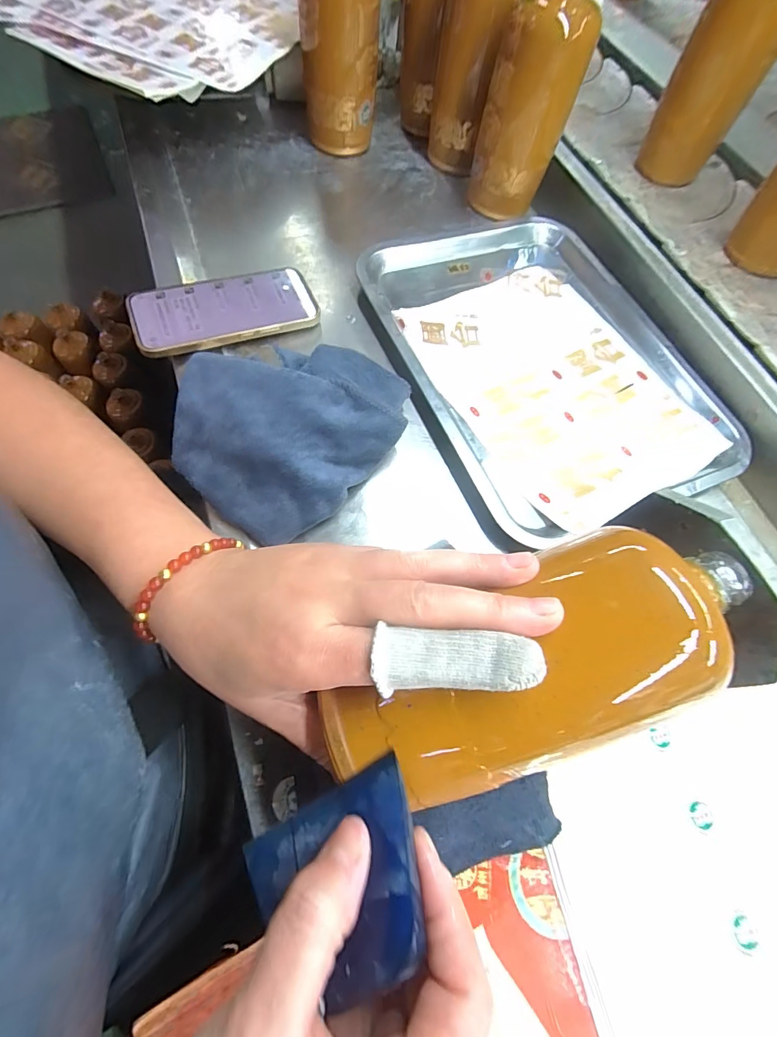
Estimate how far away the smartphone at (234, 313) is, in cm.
38.0
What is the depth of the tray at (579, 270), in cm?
40.1
